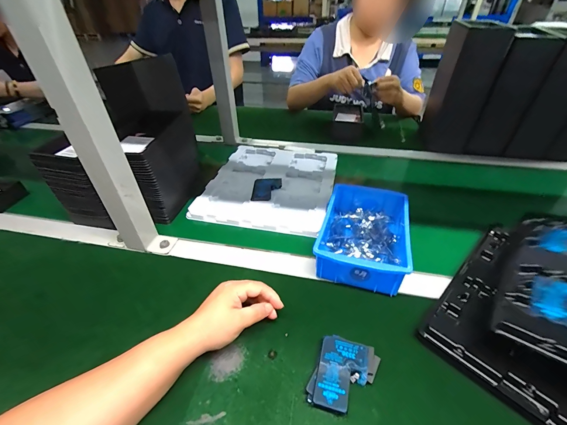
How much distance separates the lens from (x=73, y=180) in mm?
456

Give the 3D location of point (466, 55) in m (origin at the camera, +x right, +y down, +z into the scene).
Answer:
(0.420, -0.359, 0.626)

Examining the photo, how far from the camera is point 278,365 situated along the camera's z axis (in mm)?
329

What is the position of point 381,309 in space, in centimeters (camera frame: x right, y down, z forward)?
(13.6, 13.5, 38.1)

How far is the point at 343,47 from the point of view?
1.02 meters

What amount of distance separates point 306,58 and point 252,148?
0.48m

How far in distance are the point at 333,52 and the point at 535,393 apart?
108.6 cm

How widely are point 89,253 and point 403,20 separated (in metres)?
1.24

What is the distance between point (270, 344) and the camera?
1.144 ft

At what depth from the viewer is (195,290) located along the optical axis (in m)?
0.41

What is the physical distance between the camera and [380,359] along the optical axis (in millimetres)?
325

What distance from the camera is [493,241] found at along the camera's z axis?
46.0 cm

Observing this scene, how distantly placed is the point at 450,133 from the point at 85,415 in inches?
35.70

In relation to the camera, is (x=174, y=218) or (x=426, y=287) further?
(x=174, y=218)

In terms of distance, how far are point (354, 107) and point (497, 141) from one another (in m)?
0.42

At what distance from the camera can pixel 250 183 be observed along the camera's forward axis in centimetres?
64.5

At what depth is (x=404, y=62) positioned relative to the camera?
1.00 metres

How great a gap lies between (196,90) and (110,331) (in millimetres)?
922

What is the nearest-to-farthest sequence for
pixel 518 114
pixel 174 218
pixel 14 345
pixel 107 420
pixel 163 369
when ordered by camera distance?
pixel 107 420, pixel 163 369, pixel 14 345, pixel 174 218, pixel 518 114

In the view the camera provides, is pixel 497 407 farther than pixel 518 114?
No

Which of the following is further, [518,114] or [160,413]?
[518,114]

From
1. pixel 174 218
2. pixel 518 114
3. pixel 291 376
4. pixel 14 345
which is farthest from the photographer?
pixel 518 114

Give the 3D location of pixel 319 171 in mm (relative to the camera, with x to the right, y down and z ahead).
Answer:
(90, -101, 680)
